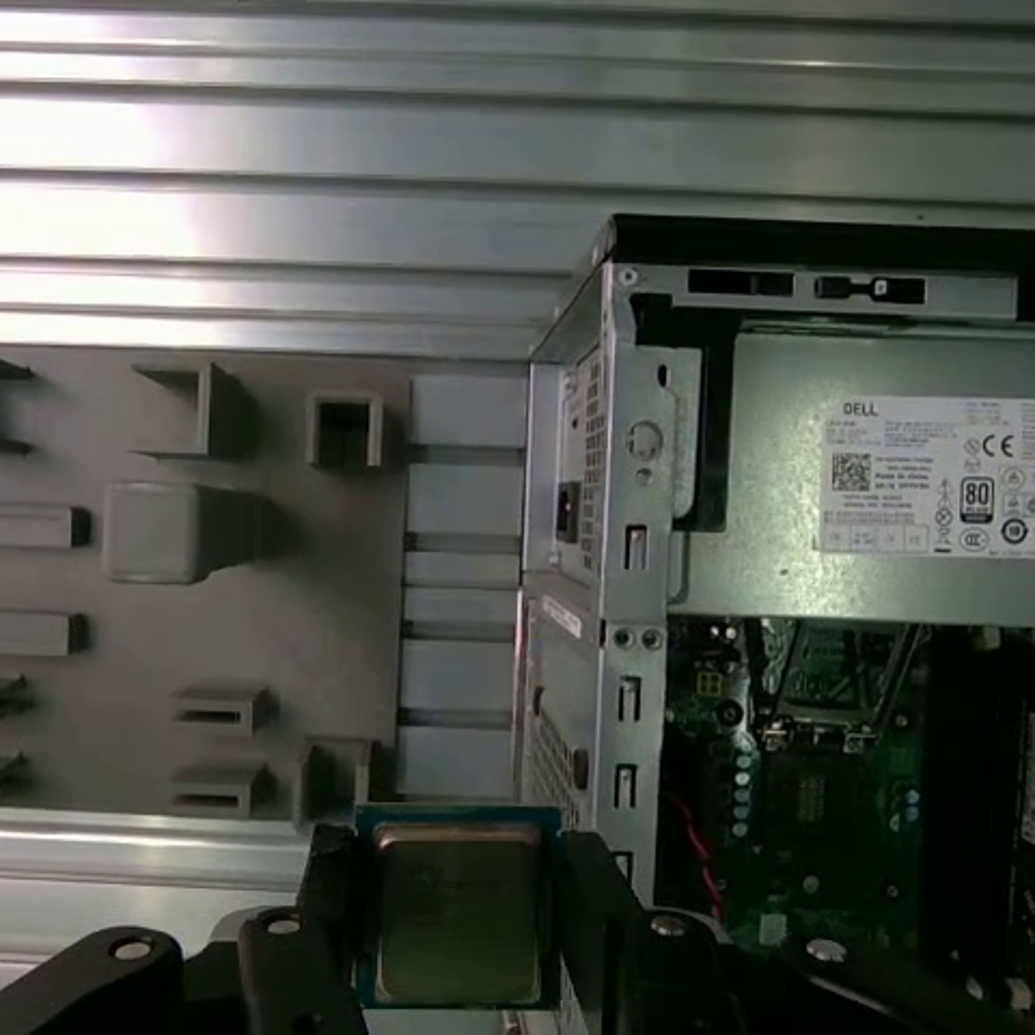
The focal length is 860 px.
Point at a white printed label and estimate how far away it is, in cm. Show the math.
Pixel: (923, 475)
Edges: (958, 557), (962, 400)
Size in the image = sqrt((962 - 958)^2 + (557 - 400)^2) = 157 px
Physical size ≈ 4.2 cm
Distance from the camera = focal length * physical size / size in the image = 860 * 4.2 / 157 = 23.0 cm
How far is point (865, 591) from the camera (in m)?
0.23
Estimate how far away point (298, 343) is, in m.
0.39
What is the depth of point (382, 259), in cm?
38.4
